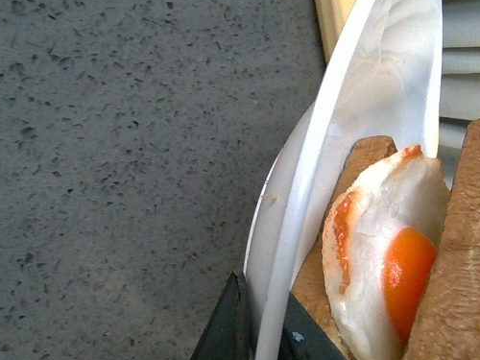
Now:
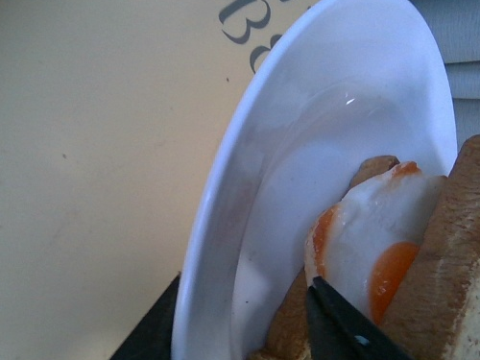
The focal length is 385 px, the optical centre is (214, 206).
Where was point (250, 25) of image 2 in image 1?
out of view
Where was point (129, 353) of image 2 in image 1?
on the gripper
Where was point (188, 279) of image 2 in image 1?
moved
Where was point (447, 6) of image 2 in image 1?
[460, 11]
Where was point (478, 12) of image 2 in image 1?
[475, 16]
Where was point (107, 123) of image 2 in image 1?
out of view
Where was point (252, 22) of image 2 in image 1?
out of view
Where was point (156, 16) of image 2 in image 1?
out of view
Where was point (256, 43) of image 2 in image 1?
out of view
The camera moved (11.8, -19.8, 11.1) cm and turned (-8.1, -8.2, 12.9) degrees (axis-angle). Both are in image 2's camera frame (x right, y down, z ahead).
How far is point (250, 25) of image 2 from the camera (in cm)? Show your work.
Match in image 1: out of view, so can't triangulate
Depth: about 13.3 cm
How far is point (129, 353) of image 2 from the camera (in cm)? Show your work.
Match in image 1: it moves with the camera, so can't triangulate
Depth: about 7.2 cm
